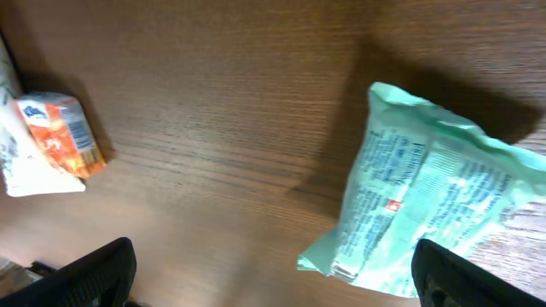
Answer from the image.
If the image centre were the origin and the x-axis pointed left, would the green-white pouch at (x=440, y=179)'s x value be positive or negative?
Negative.

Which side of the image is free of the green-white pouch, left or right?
Left.

